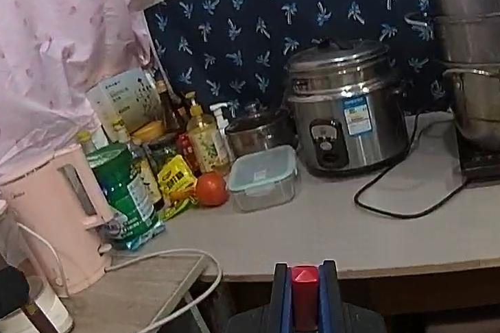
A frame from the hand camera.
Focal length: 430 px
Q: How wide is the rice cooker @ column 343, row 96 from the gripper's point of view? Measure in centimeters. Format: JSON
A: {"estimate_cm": 23.1}
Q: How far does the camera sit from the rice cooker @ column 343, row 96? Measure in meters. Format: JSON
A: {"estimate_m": 0.831}
